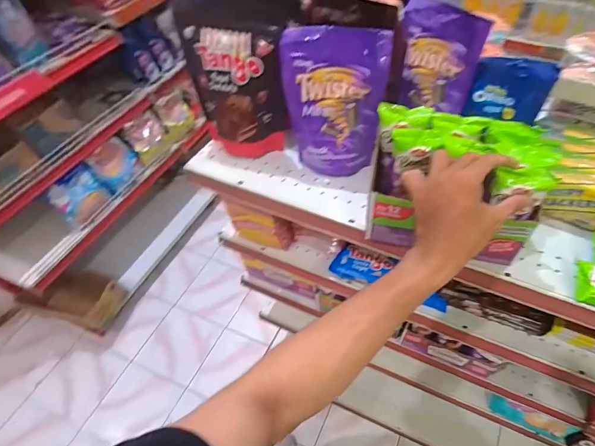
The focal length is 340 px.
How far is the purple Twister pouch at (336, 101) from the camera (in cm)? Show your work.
Edges: (336, 25), (336, 177)
Real size ≈ 23.5 cm
Size in the image = 177 − 25 = 152 px
Distance = focal length × real size ÷ size in the image = 340 × 23.5 ÷ 152 = 52.6 cm
